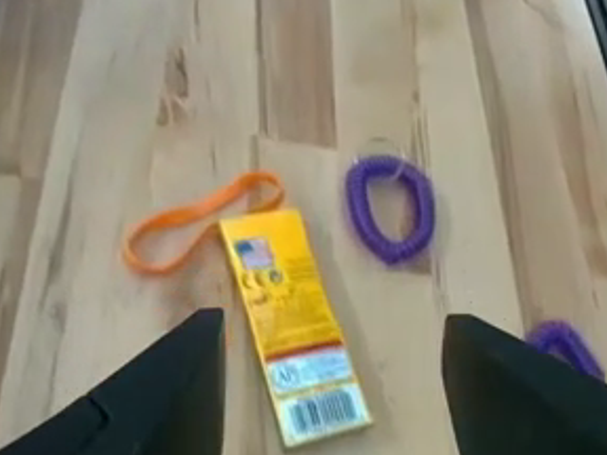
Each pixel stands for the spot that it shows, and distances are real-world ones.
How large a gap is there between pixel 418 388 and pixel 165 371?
22.6 centimetres

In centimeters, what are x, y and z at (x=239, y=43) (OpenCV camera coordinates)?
(-3.4, -9.7, 35.7)

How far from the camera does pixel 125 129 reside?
31.1 centimetres

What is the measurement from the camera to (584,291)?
34.6 cm

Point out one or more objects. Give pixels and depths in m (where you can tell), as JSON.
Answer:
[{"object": "orange band", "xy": [194, 228]}, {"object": "yellow crayon packet", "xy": [294, 327], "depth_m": 0.273}]

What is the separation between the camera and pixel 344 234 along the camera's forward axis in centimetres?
31.8

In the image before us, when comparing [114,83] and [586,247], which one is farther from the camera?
[586,247]

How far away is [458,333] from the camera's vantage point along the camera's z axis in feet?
0.328

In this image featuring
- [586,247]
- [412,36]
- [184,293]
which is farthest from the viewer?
[412,36]

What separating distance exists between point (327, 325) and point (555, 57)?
257mm

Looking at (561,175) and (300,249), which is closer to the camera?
(300,249)

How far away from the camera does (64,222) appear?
0.280m

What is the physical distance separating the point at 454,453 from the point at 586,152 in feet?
0.671

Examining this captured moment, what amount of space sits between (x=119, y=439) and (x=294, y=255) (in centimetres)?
22.4

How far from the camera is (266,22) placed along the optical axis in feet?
1.217

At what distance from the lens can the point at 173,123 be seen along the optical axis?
0.321m

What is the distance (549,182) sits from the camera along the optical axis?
0.376m

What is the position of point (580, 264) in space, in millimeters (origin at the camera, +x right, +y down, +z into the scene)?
(141, 19, 354)
